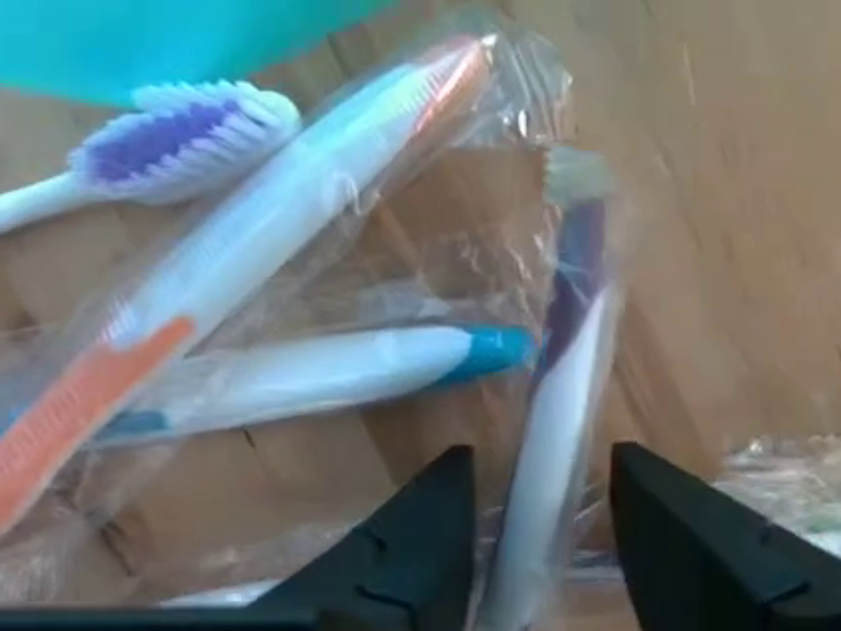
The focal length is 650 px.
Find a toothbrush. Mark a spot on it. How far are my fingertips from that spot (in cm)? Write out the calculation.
Where the fingertips would meet: at (554, 465), depth ≈ 10.9 cm
Toothbrush: at (262, 226), depth ≈ 9.4 cm
Ahead = object depth - fingertip depth = 9.4 - 10.9 = -1.5 cm
Right of the fingertips ≈ -4.4 cm
Down from the fingertips ≈ -3.8 cm
Straight-line distance = √(ahead² + right² + down²) = √((-1.5)² + (-4.4)² + (-3.8)²) = 6.0 cm
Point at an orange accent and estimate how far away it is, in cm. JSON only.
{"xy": [10, 473], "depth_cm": 9.6}
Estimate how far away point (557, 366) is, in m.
0.110
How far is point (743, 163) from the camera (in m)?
0.110
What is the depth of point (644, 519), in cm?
8.7
